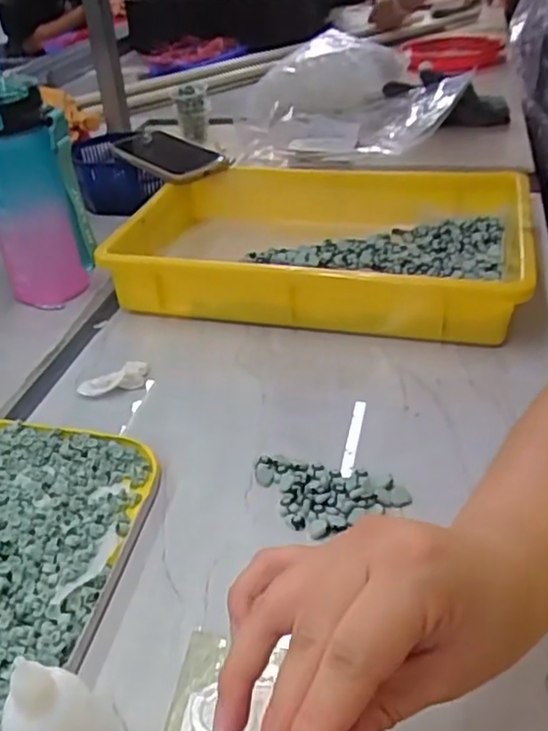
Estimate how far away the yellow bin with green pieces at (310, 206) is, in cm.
63.8
